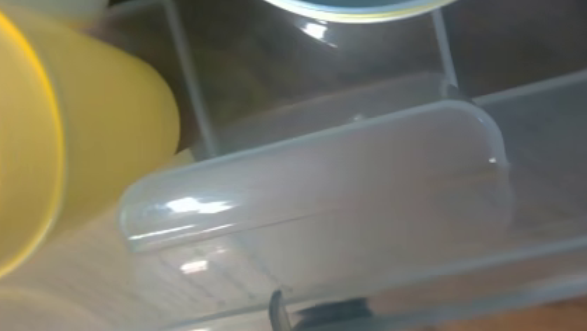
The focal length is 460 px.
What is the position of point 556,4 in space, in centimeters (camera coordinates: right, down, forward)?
(10.4, -6.4, 17.0)

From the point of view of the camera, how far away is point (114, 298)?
0.714ft

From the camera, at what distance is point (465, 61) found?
0.181 metres

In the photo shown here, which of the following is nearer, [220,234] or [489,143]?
[489,143]

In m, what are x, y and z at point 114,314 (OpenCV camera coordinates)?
(-0.083, 0.070, 0.220)

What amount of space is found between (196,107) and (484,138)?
0.402 feet

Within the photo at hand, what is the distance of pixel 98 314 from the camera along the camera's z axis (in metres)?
0.222

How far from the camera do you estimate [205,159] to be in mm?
205

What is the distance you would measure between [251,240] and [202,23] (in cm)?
9.5

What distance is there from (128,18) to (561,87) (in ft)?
0.600

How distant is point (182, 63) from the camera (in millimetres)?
201

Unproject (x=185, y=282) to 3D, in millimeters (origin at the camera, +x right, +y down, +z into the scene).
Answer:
(-48, 53, 209)

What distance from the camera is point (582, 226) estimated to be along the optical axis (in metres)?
0.179

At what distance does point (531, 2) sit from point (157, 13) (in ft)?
0.506

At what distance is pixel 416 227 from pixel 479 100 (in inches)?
2.32

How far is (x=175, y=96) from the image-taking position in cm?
20.4

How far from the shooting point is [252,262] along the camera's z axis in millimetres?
202

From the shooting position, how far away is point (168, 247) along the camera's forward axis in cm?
20.6

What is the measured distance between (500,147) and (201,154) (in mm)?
128

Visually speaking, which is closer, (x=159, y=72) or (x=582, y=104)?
(x=582, y=104)

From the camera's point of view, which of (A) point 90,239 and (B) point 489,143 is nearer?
(B) point 489,143
